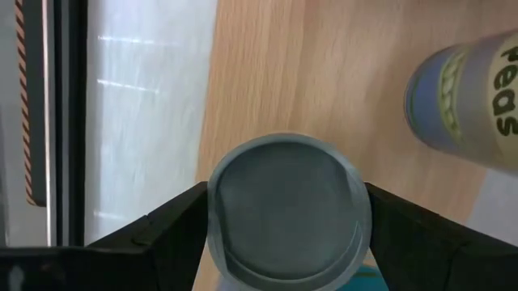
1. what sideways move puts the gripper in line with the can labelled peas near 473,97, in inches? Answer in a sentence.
Centering the tool tip on the can labelled peas near 473,97 calls for a sideways translation of 3.1 inches to the right.
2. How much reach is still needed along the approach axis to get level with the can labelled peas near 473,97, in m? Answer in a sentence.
Looking down the gripper's axis, the fingertips are behind the can labelled peas near 473,97 by 0.012 meters.
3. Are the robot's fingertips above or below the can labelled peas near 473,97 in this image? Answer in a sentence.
The robot's fingertips appear below the can labelled peas near 473,97 in the image.
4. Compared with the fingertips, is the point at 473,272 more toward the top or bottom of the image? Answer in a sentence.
The point at 473,272 is closer to the bottom edge than the fingertips.
